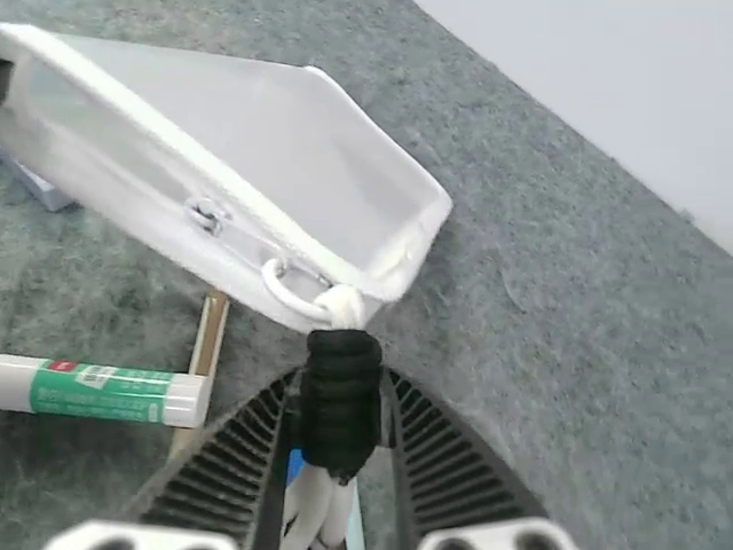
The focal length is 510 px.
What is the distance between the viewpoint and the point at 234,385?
228 mm

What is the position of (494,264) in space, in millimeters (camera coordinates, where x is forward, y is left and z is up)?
(311, -70, 7)

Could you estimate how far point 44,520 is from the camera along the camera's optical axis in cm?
18.5

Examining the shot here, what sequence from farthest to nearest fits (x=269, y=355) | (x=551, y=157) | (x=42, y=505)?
(x=551, y=157) → (x=269, y=355) → (x=42, y=505)

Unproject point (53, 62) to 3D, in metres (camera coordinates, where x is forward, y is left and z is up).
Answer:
(0.121, 0.076, 0.050)

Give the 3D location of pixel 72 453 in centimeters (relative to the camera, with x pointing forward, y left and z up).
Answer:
(19.8, 11.7, -6.8)

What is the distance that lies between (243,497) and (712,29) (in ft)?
1.295

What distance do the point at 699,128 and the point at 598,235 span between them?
0.109 m

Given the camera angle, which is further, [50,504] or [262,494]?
[50,504]

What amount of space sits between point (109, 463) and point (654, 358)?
29.5 centimetres

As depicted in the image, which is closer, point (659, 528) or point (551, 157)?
point (659, 528)

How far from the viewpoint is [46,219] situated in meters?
0.242

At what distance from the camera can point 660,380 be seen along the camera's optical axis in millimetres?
306

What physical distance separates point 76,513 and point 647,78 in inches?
16.58

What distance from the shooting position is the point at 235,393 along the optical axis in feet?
0.741

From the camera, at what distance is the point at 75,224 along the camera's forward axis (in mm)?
245

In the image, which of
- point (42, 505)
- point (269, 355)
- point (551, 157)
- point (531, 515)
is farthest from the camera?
point (551, 157)

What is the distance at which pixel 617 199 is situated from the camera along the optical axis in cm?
38.3

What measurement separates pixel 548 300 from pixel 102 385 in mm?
236

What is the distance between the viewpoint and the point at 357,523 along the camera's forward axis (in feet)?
0.697

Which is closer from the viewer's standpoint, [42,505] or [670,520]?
[42,505]

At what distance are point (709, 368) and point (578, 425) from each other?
118mm

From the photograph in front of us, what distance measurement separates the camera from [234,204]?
0.138m
